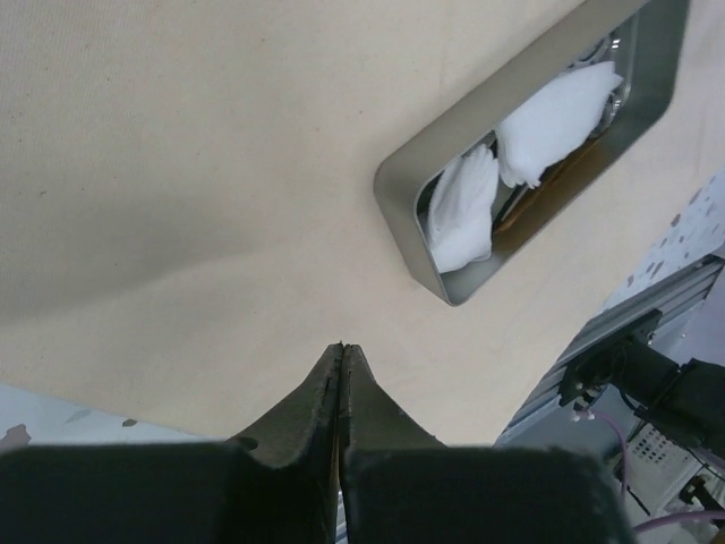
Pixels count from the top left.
Prompt: Under 300 mm from the camera, the spot at pixel (596, 331)?
Response: No.

Prompt: how far is the spot at pixel (454, 67) from the spot at pixel (600, 311) in real life
Answer in millimeters.
Response: 371

Prompt: What's the camera's distance to the spot at pixel (454, 67)? Answer in millimeters.
Response: 198

Prompt: What's the depth to the spot at pixel (436, 163)? Answer in millimeters.
Response: 186

Prompt: How much distance separates the camera from the spot at pixel (213, 228)? Answer in millimeters.
Response: 170

Prompt: what is distance of the spot at pixel (682, 401) to the camera
Answer in millimeters.
Response: 459

